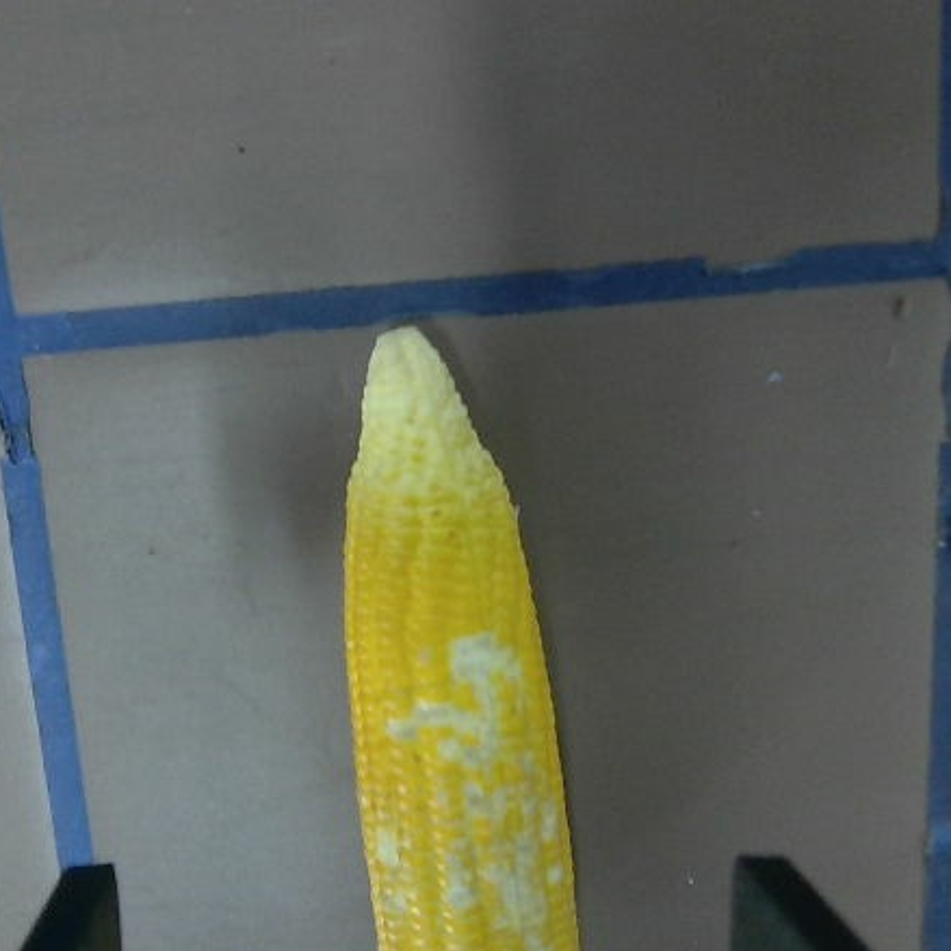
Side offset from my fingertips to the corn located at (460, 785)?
right by 11 mm
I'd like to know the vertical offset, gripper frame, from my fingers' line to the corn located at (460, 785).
up by 3 mm
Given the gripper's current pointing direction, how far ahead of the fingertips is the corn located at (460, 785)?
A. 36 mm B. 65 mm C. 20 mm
A
